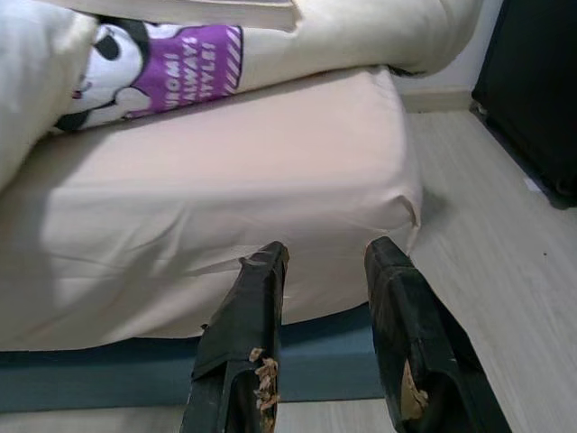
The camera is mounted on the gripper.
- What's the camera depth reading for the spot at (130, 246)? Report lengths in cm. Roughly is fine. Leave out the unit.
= 32
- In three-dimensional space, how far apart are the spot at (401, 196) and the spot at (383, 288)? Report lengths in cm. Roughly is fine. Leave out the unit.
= 26
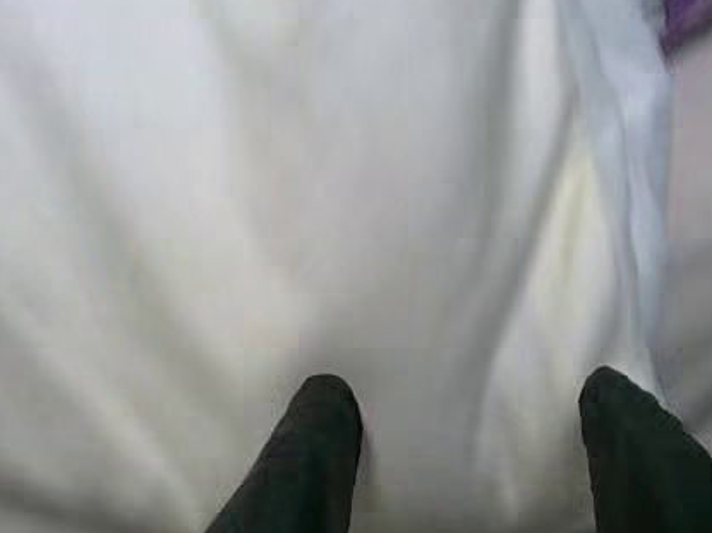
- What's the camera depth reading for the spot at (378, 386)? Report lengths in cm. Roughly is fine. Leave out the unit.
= 11
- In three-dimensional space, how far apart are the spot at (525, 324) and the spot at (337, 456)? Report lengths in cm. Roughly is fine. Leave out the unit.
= 5
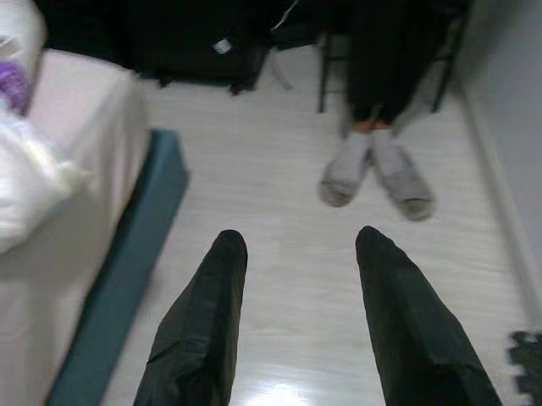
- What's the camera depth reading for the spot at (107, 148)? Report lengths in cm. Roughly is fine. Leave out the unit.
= 56
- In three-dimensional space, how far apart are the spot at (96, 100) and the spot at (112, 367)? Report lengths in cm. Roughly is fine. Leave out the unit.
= 52
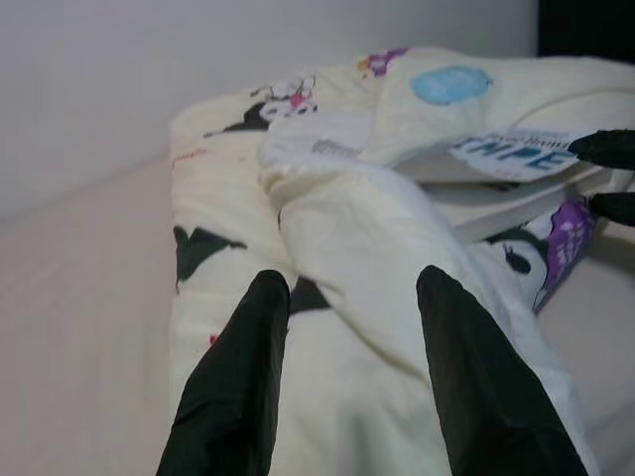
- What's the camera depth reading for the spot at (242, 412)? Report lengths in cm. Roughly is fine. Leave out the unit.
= 6
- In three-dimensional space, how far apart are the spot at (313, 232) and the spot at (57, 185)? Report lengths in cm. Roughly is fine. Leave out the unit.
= 80
